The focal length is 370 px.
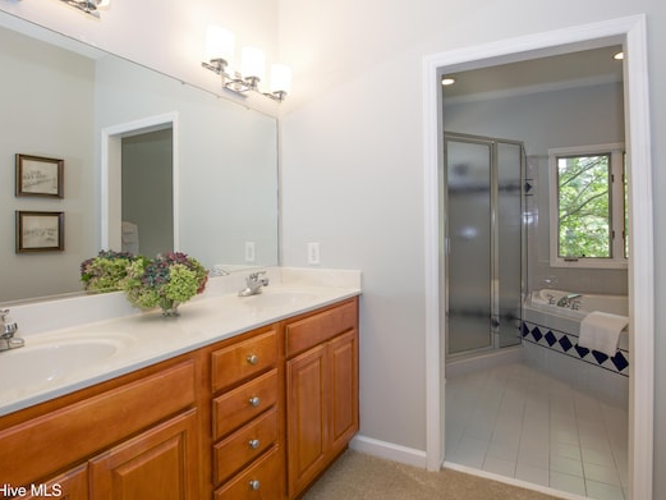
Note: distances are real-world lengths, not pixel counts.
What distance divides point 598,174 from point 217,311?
12.5ft

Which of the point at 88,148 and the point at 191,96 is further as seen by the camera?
the point at 191,96

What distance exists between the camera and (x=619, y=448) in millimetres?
2017

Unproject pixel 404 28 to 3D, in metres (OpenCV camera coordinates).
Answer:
(0.38, -1.17, 1.93)

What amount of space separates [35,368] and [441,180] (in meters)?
1.78

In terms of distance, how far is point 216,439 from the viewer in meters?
1.22

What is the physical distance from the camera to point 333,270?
7.08 feet

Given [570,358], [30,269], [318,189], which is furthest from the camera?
[570,358]

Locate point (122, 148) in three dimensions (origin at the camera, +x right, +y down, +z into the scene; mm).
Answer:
(-839, -405, 1536)

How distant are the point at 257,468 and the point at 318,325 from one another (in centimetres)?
60

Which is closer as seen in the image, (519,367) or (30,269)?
(30,269)

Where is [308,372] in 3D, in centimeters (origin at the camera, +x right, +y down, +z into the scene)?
(-10, 54, 166)

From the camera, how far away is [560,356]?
3.07m

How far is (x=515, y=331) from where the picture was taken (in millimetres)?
3498

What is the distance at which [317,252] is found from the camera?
2.22 meters

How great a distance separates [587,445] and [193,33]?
9.93ft

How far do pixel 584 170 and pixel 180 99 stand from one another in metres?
3.70

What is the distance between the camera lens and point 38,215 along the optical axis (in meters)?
1.30

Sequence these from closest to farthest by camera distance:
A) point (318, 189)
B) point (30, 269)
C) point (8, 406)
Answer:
point (8, 406) < point (30, 269) < point (318, 189)

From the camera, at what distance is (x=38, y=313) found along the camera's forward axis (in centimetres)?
128

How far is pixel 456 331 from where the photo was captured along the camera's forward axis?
331cm

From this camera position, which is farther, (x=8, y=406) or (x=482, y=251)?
(x=482, y=251)

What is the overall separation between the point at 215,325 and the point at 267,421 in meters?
0.42
